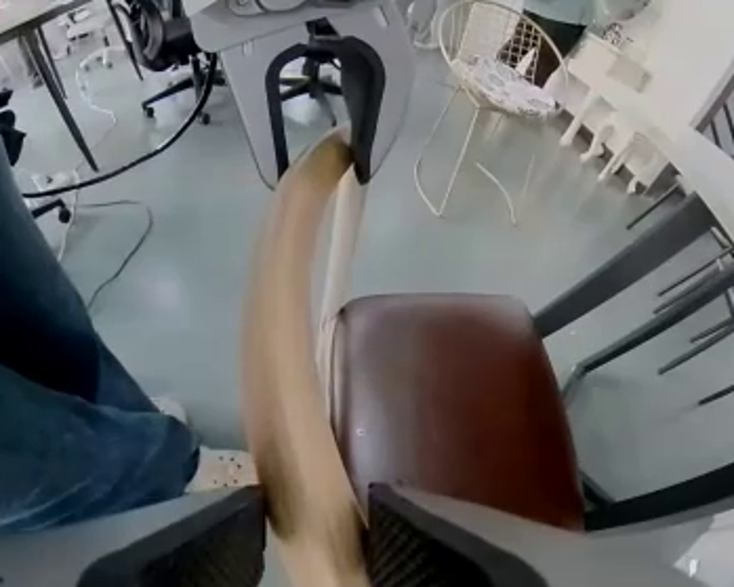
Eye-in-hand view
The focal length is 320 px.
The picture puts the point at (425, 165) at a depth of 1.5 metres.
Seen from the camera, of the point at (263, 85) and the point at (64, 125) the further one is the point at (64, 125).
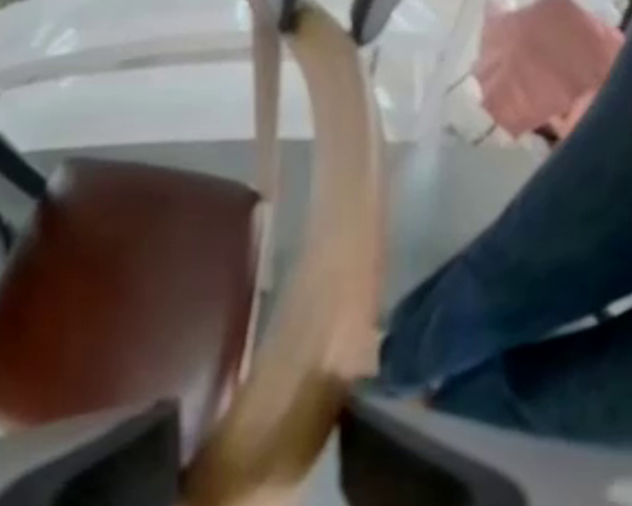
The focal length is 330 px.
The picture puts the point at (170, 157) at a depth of 0.9 metres.
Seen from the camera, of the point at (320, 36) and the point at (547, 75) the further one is the point at (547, 75).
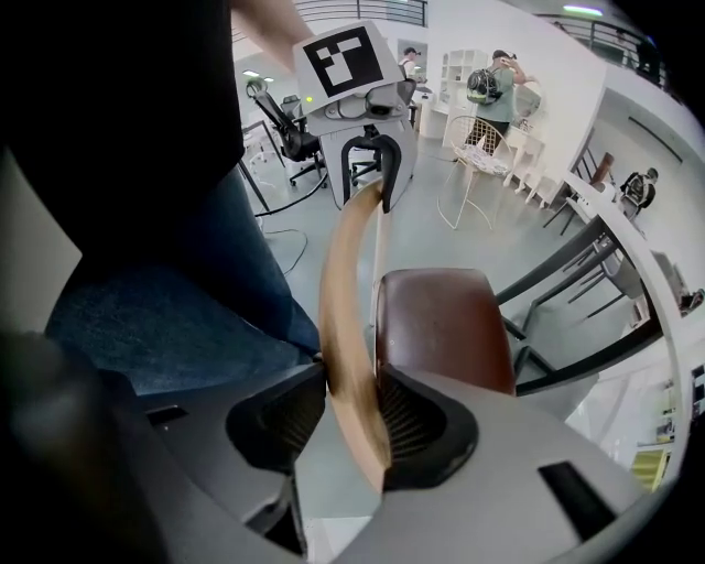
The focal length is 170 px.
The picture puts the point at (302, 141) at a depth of 1.1 metres.
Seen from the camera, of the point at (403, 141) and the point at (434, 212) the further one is the point at (434, 212).
